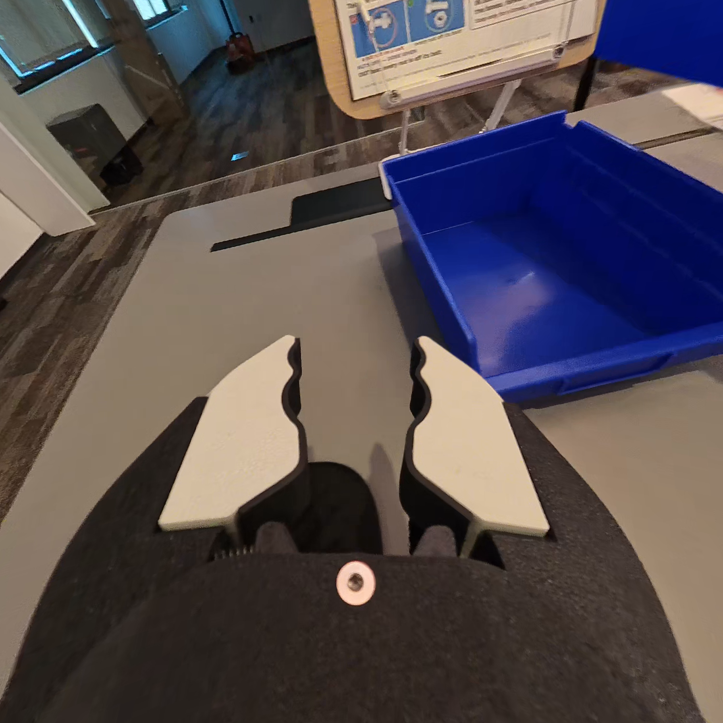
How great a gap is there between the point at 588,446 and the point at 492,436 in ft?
0.74

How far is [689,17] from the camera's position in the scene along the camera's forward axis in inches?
8.11

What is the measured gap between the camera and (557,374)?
0.23 m

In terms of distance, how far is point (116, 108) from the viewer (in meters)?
3.67

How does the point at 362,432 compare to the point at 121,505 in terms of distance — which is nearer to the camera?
the point at 121,505

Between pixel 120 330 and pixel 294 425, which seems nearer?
pixel 294 425

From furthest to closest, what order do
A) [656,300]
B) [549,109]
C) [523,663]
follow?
[549,109], [656,300], [523,663]

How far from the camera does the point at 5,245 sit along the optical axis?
7.632 feet

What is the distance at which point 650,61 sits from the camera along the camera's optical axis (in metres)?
0.23

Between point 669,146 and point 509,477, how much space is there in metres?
0.65

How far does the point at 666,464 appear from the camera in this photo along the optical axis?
0.762 feet

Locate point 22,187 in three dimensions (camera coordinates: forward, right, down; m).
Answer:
(2.353, -2.521, -1.298)

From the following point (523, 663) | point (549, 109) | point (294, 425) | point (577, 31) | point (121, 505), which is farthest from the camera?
point (549, 109)

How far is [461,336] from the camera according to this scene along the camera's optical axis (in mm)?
222

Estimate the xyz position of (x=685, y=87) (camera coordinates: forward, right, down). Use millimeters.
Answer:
(537, 545, -461)

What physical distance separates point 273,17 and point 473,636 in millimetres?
7281

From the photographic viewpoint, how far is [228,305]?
435mm

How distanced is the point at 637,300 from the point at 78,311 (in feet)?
8.25

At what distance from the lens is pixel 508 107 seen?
7.561 feet

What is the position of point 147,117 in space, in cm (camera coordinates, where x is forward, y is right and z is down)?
(424.1, -286.0, -328.2)

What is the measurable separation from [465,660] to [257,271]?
0.49 m

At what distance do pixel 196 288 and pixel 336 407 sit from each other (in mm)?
311

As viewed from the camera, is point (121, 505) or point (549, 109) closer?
point (121, 505)
